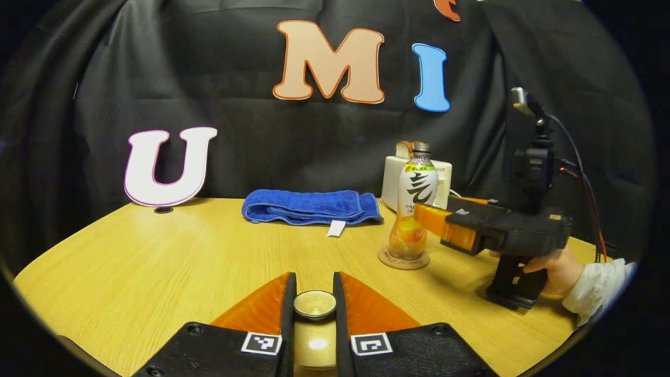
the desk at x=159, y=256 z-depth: 11.0 inches
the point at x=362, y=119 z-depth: 29.5 inches
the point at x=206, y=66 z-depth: 23.2 inches
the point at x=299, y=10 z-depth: 22.4 inches
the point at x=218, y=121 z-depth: 26.5 inches
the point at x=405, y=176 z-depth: 13.5 inches
